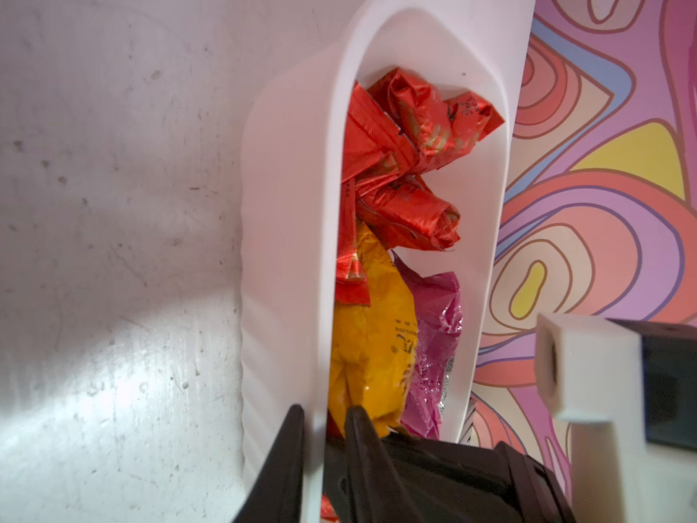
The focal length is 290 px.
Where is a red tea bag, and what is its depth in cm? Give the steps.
Location: (447, 126)
Edges: (419, 76), (463, 155)
Size in the image = √((463 − 419)² + (155 − 76)²) = 90 px
True size ≈ 4.4 cm
Depth = focal length × true size / size in the image = 290 × 4.4 / 90 = 14.2 cm
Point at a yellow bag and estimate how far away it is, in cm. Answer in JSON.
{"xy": [374, 331], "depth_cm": 14.0}
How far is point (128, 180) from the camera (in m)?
0.10
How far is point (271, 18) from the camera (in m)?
0.12
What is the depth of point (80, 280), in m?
0.09
